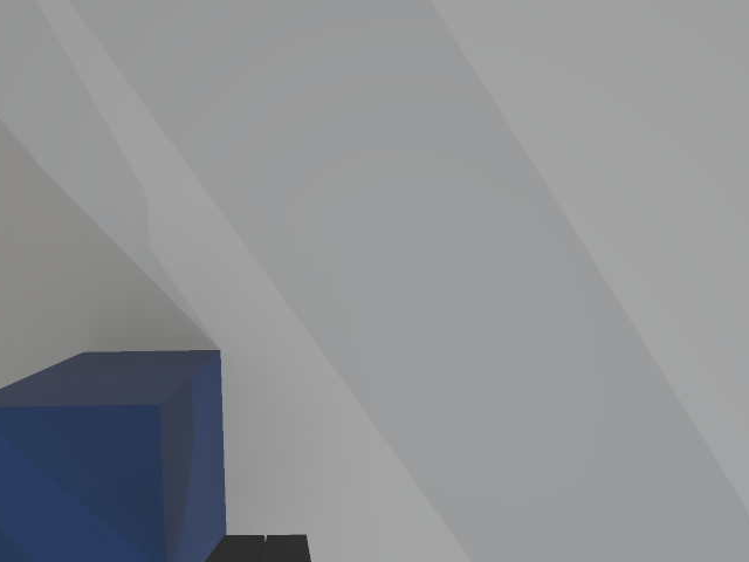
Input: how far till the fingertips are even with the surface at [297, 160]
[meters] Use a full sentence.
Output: In the gripper's forward direction, the gap from the tips to the surface at [297, 160] measures 0.044 m.
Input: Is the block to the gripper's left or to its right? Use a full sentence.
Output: To reach the block, the hand has to go left.
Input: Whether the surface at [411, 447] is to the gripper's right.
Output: yes
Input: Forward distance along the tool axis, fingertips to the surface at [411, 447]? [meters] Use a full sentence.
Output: The along-axis distance from the fingertips to the surface at [411, 447] works out to 0.043 m.
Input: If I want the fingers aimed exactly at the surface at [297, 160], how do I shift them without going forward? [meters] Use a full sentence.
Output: The sideways and vertical offset from the gripper's axis to the surface at [297, 160] is 0.002 m right and 0.074 m up.
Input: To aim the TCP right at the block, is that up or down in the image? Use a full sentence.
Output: In image space, the end effector points at the block after moving up.
